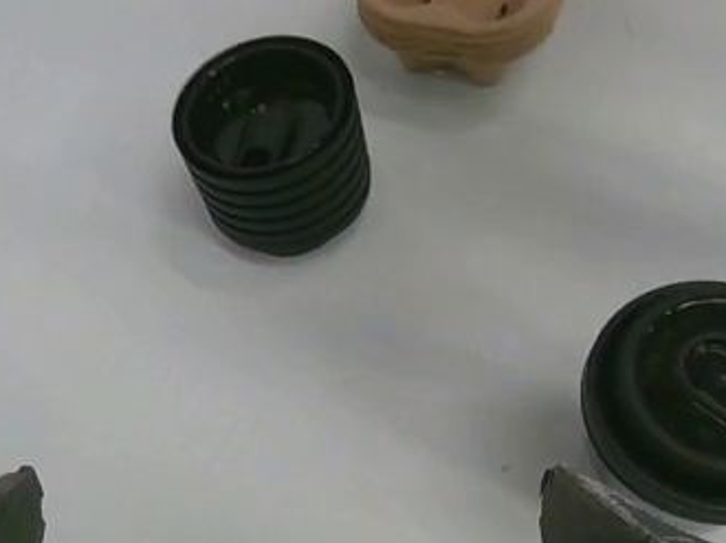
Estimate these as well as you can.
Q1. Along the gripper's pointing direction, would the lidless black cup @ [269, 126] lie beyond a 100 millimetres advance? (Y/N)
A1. Y

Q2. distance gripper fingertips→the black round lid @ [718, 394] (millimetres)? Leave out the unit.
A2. 199

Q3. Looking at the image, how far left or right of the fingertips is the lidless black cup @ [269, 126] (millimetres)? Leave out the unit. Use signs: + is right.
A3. -11

